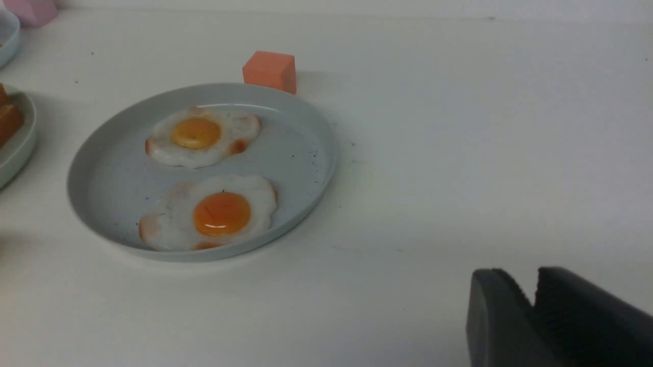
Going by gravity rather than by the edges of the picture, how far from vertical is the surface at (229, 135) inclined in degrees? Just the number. 85
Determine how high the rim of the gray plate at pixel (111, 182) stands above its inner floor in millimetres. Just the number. 16
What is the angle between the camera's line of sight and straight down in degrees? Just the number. 47
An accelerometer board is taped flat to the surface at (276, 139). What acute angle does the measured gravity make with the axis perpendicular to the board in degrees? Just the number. 1
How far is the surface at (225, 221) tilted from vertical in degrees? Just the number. 76
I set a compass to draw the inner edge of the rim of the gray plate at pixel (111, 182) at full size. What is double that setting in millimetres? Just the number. 173
